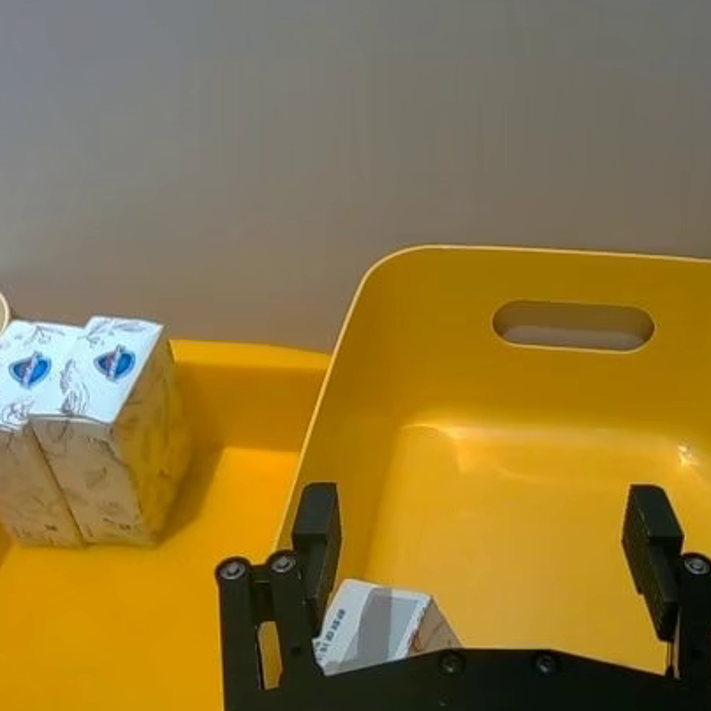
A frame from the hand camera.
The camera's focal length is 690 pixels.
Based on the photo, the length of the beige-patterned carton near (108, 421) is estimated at 0.108 meters.
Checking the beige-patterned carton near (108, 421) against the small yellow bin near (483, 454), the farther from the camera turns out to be the small yellow bin.
